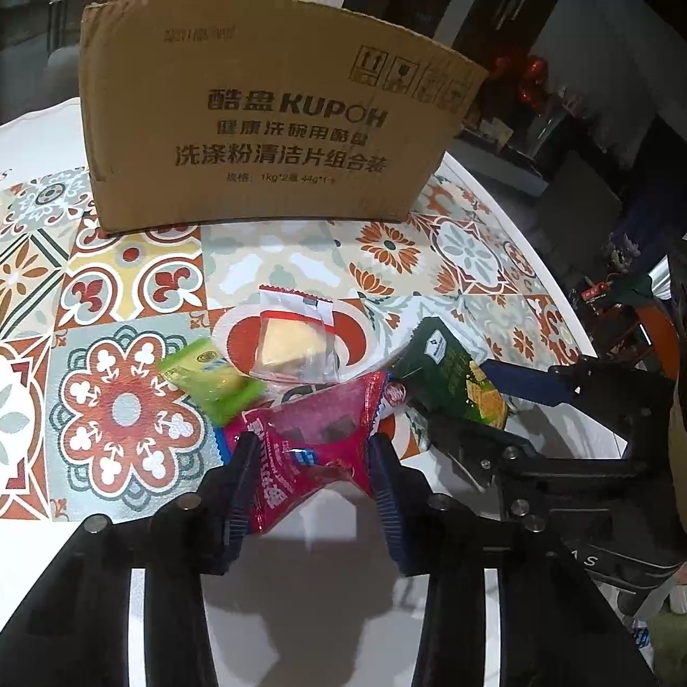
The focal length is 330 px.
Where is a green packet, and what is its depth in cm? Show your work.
Position in the image: (222, 392)
Edge pixels: (191, 398), (227, 360)
Size in the image = √((227 − 191)² + (398 − 360)²) = 52 px
Actual size ≈ 2.3 cm
Distance from the camera = focal length × actual size / size in the image = 330 × 2.3 / 52 = 14.6 cm
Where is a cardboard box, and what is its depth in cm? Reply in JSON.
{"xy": [219, 108], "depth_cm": 12.3}
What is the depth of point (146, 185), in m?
0.150
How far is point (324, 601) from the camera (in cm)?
11.3
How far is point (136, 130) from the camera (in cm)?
11.6
